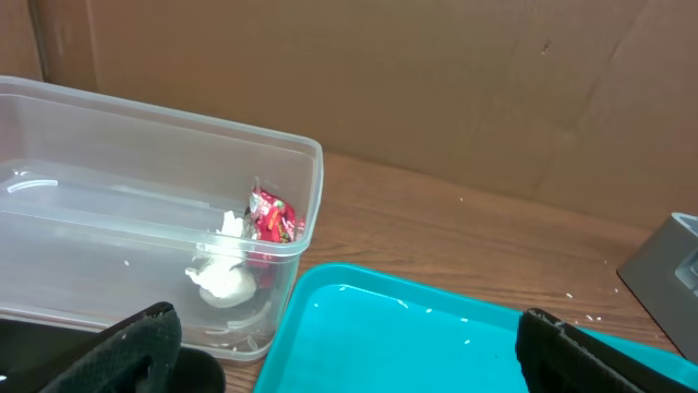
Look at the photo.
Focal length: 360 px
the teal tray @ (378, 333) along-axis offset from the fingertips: 15.2 centimeters
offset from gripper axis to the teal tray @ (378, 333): 2.5 centimeters to the right, 16.7 centimeters down
